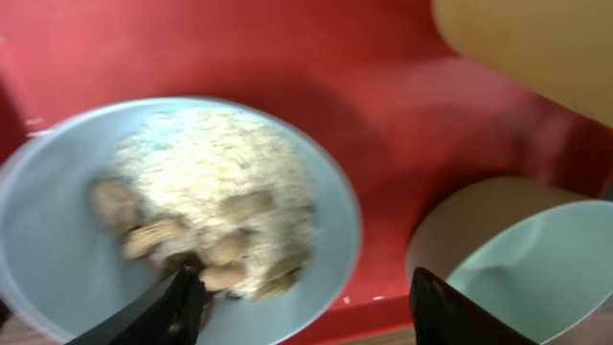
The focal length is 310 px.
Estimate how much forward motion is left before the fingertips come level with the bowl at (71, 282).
1.4 cm
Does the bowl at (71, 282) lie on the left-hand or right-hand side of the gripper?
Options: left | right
left
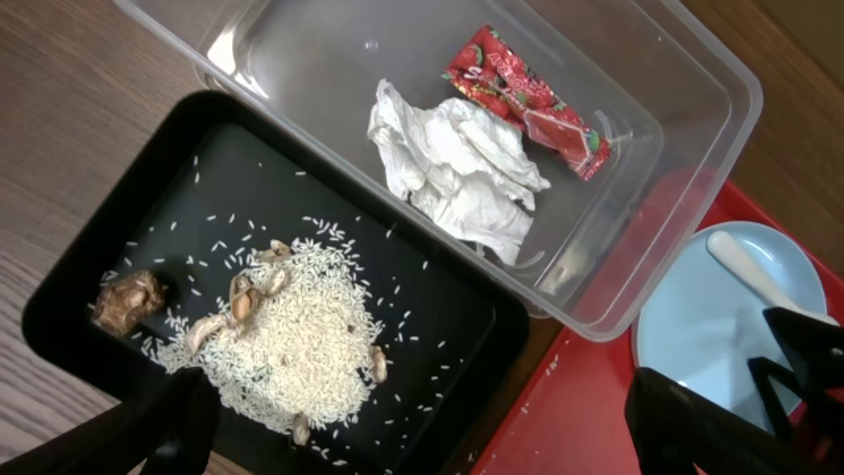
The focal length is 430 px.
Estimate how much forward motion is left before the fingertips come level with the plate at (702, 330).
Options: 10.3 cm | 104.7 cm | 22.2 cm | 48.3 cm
22.2 cm
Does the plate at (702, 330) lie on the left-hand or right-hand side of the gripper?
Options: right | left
right
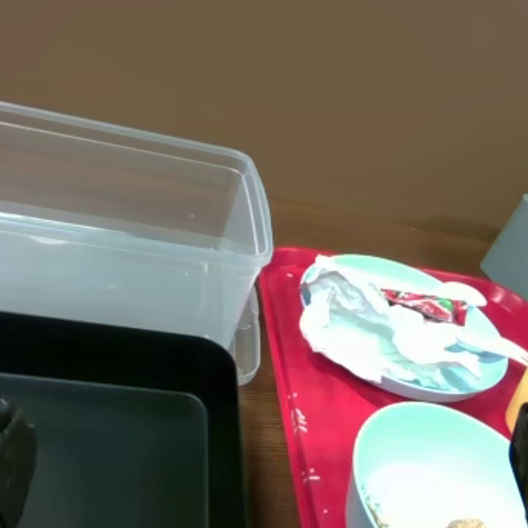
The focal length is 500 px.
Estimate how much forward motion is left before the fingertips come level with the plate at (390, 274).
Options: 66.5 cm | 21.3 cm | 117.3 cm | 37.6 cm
37.6 cm
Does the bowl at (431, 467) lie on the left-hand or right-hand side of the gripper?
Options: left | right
right
